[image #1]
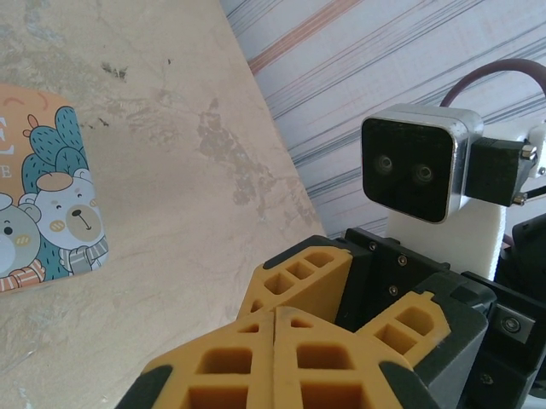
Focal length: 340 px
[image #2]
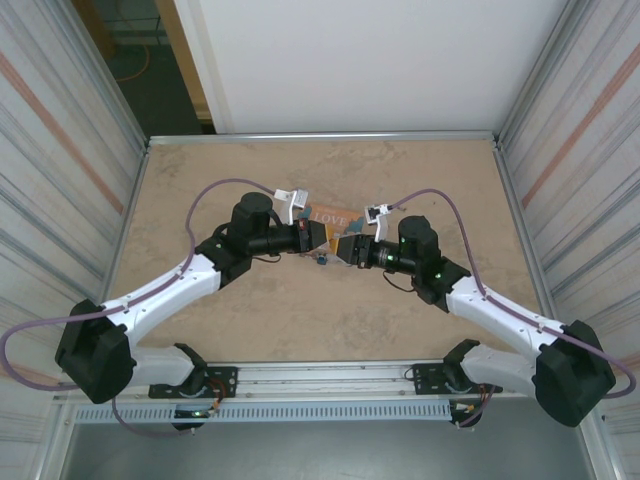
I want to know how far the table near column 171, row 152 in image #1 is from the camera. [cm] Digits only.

40.8

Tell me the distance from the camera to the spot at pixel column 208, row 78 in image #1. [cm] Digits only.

52.5

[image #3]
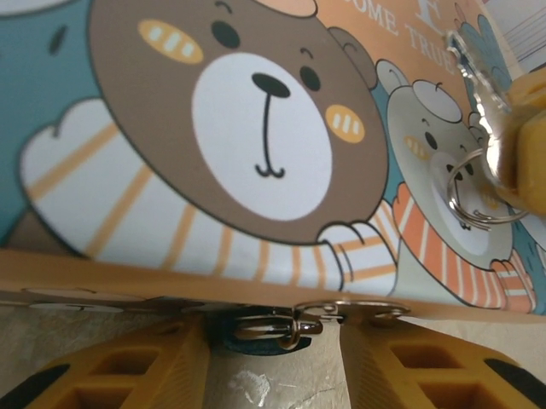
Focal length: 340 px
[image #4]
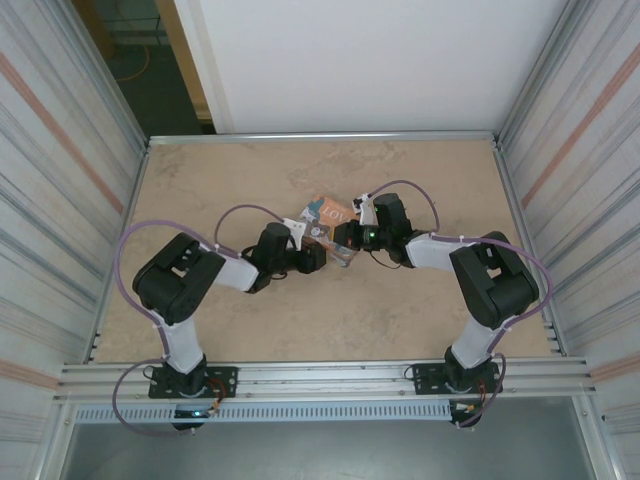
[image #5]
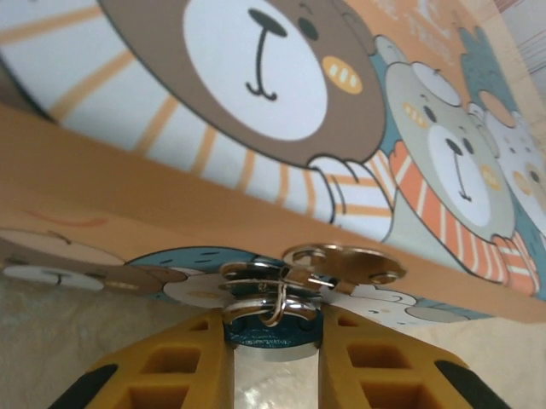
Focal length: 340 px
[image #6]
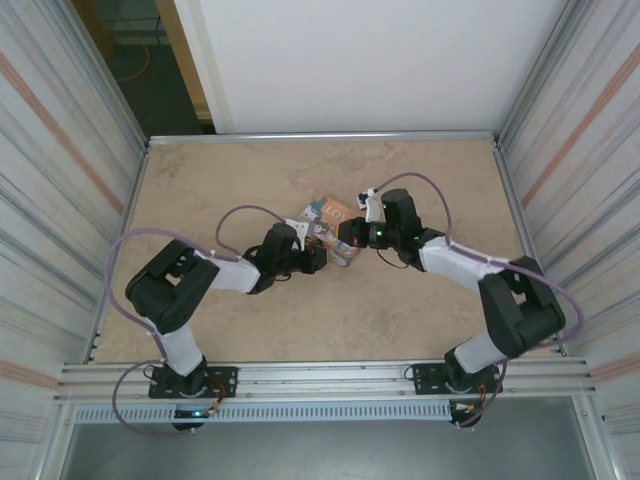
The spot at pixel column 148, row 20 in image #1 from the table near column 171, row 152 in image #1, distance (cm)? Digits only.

20.0

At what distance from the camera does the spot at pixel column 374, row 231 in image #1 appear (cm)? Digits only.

71.1

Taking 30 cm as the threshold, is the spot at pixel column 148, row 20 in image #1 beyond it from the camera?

Yes.

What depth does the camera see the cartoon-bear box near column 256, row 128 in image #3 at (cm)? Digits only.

4.9

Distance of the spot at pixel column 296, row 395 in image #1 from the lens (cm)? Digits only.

5.4

